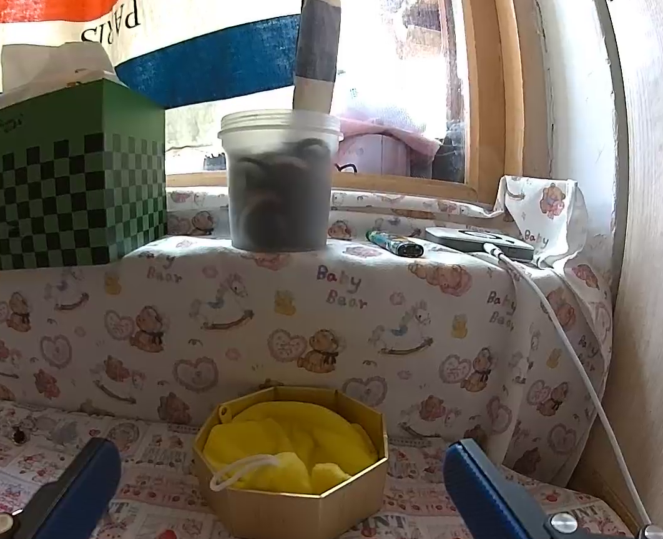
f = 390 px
Is the camera more than 40 cm away from point column 162, row 440? True or false?

false

Is the camera more than 25 cm away from point column 451, row 105? True or false?

true

Is the camera more than 10 cm away from point column 449, row 534? True or false?

true

